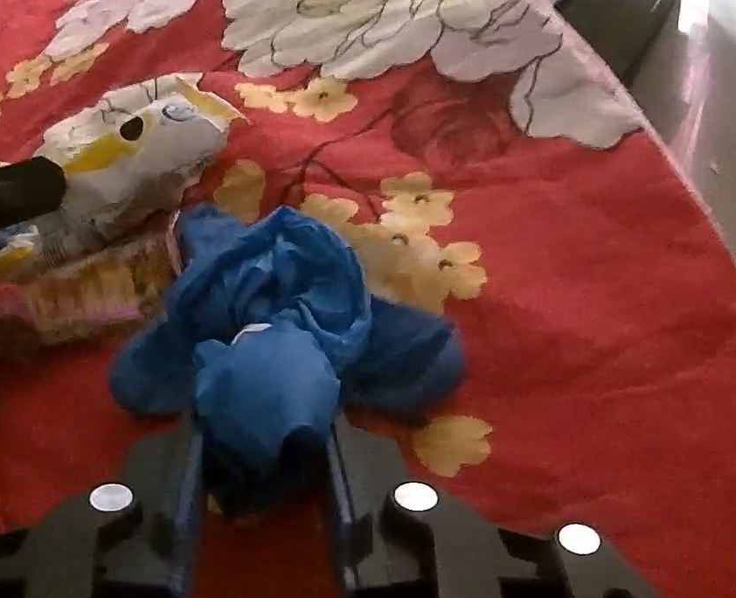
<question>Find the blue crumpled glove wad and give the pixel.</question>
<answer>column 282, row 344</answer>
